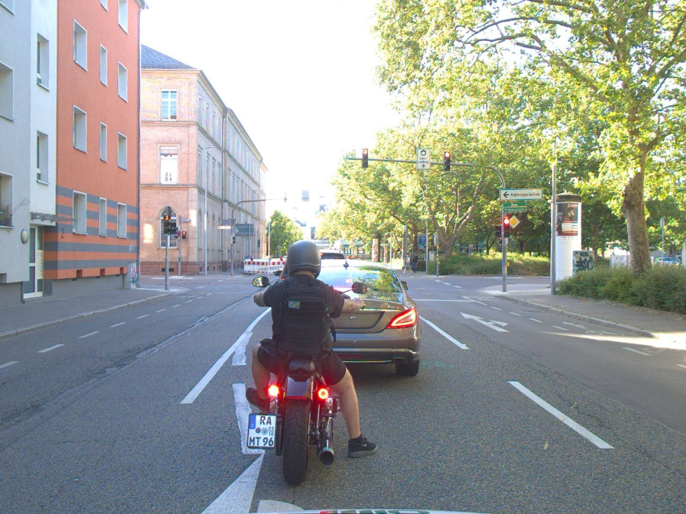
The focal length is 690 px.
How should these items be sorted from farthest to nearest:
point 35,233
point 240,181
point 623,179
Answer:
point 240,181, point 623,179, point 35,233

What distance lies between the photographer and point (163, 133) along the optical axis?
48.0m

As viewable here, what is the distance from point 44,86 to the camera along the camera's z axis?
21168 millimetres

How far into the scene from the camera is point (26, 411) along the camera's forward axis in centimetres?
702

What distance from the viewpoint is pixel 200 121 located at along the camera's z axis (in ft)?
165

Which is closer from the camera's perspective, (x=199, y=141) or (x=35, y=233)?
(x=35, y=233)

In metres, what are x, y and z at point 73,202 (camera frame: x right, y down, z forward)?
(-9.02, -1.73, 23.04)

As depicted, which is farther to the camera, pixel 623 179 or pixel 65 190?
pixel 623 179

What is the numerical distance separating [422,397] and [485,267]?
46209mm

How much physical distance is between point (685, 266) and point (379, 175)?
176ft

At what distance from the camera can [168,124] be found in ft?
157

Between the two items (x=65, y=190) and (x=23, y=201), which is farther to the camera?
(x=65, y=190)

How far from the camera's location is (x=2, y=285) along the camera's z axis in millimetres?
18342

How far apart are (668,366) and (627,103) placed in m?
9.90

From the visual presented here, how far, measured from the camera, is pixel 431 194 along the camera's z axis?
193 feet

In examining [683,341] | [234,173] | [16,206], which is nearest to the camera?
[683,341]

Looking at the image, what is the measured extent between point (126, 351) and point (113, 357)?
89 centimetres

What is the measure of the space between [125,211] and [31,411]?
23490 mm

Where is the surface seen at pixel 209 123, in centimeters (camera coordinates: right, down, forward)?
(-1039, -991, 5356)

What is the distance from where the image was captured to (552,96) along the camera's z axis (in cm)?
2219

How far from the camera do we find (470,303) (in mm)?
23178

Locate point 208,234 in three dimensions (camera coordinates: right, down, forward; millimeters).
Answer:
(-10441, -1646, 53557)

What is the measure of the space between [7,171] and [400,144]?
36586mm
